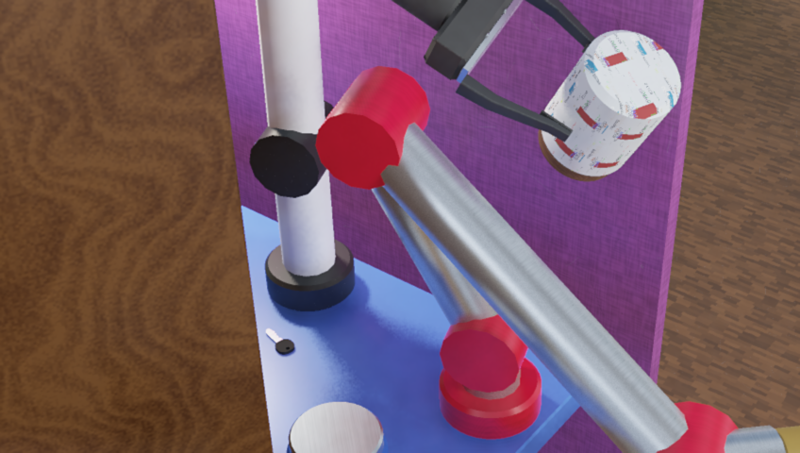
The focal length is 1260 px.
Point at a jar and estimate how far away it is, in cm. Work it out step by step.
Pixel: (610, 105)
Endpoints: (553, 167), (658, 44)
Size in pixels = sqrt((658 - 553)^2 + (167 - 44)^2) = 162 px
Physical size: about 14.8 cm
Depth = focal length * physical size / size in pixels = 1260 * 14.8 / 162 = 115.1 cm
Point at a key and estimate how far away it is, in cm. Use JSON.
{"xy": [281, 343], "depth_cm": 127.8}
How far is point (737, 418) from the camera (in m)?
2.230
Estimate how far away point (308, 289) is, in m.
1.301
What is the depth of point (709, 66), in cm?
323.3
